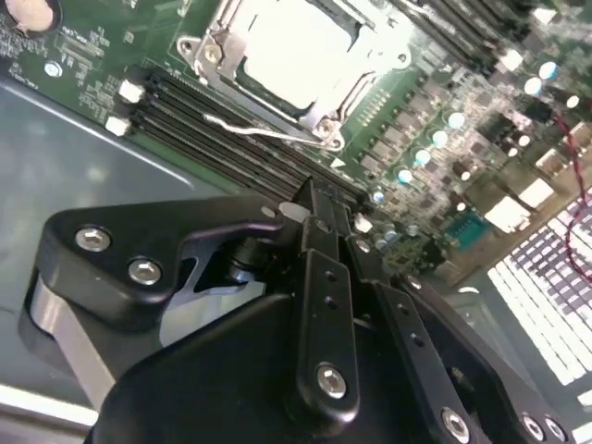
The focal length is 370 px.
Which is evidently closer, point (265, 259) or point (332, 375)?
point (332, 375)

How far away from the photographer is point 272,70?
18.4 centimetres

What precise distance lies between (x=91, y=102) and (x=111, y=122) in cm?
2.4

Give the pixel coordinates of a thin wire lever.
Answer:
(254, 129)

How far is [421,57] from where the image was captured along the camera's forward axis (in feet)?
0.62

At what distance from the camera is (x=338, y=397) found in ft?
0.20

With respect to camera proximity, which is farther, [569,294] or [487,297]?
[487,297]

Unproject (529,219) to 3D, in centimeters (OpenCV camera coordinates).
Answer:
(13.9, 0.0, 21.4)

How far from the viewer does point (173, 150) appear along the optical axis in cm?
21.2

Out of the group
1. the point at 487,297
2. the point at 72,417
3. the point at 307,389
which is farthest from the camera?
the point at 487,297

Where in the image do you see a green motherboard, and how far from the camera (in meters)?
(462, 110), 0.207 meters

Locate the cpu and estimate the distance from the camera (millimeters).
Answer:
(291, 46), 178 millimeters

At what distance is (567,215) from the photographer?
7.83 inches

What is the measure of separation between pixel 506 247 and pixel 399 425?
0.19m

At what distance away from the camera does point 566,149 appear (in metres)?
0.20

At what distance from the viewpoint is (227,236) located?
0.10 meters

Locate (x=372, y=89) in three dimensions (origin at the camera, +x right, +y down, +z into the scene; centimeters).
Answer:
(4.2, -7.1, 19.8)

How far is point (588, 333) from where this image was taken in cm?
16.6

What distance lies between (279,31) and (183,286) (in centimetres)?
13.5

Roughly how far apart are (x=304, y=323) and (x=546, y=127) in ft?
0.68
